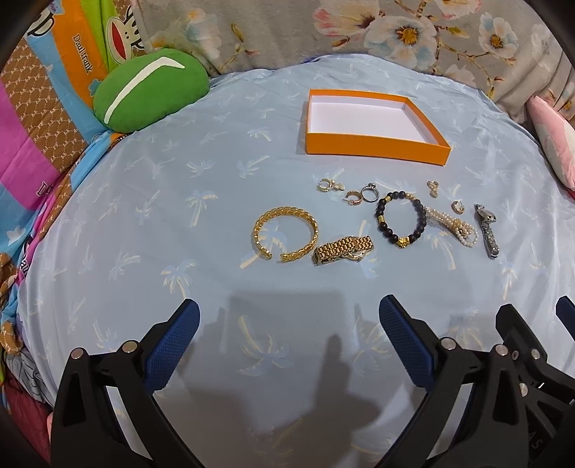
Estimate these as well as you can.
Seen from the camera, the green cushion @ 151,90 lies further off than the empty orange box @ 373,147 by about 159 millimeters.
Of the point at 390,115 and the gold watch @ 343,250, nearest the camera position is the gold watch @ 343,250.
The point at 317,261 appears at a camera distance of 187 millimeters.
When the point at 124,141 and the point at 322,206 are compared by distance to the camera, the closer is the point at 322,206.
Looking through the camera, the point at 154,363 is about 61 millimeters away.
Measured point to point, the point at 289,43 and the empty orange box @ 373,147 are 489 millimeters apart.
From the camera's viewpoint, the farther of the point at 289,43 and the point at 473,277 is the point at 289,43.
